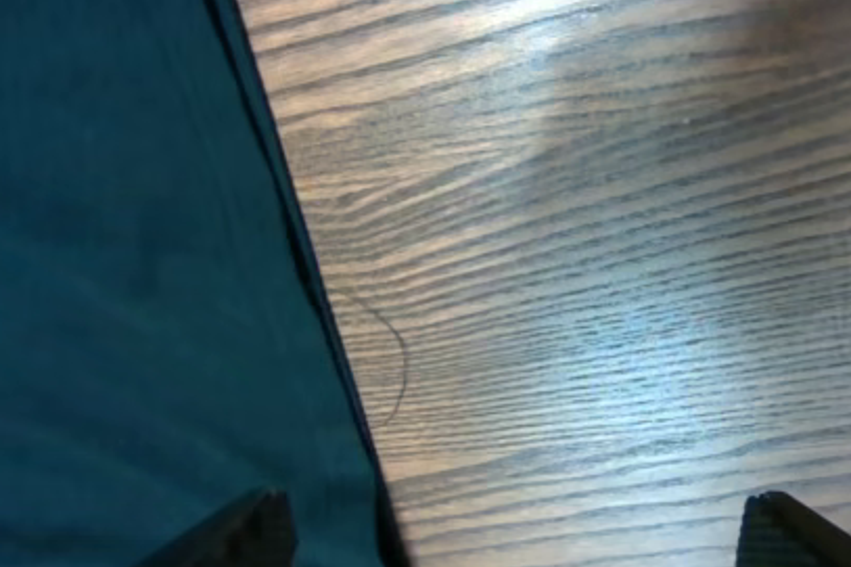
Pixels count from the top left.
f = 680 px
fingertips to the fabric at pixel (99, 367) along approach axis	126 mm
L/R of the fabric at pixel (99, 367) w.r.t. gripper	Left
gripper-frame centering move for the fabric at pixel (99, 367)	Left by 144 mm, then down by 54 mm
